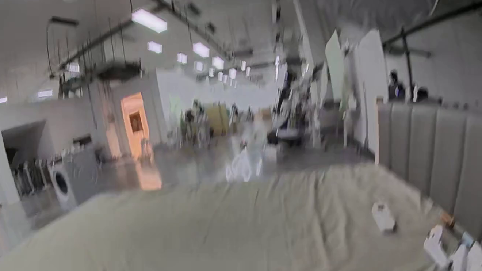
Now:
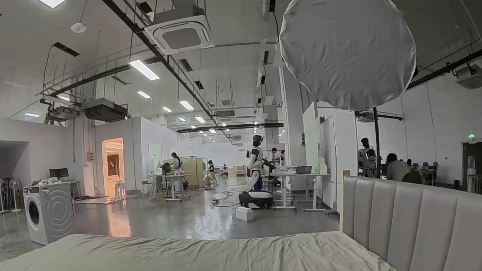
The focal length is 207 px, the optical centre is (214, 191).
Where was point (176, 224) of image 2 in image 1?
[206, 173]
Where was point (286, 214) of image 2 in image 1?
[317, 153]
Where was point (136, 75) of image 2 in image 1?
[142, 30]
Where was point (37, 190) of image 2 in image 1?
[60, 162]
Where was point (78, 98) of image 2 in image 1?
[88, 64]
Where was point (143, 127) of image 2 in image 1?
[159, 80]
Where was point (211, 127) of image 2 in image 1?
[231, 69]
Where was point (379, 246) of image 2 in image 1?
[420, 179]
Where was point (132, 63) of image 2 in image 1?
[135, 16]
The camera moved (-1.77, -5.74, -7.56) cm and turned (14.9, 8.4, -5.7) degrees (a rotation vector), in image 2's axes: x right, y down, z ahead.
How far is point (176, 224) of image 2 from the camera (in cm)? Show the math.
Match in image 1: (206, 173)
Lens distortion: small
Corrected for the turn = (206, 173) rotated by (-14.9, -8.4, 5.7) degrees = (174, 225)
Disparity in x = 174 - 176 = -2 px, too small to triangulate
Depth ≈ 352.5 cm
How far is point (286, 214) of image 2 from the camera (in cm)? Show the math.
Match in image 1: (317, 153)
Lens distortion: too large to triangulate
Depth ≈ 362.4 cm
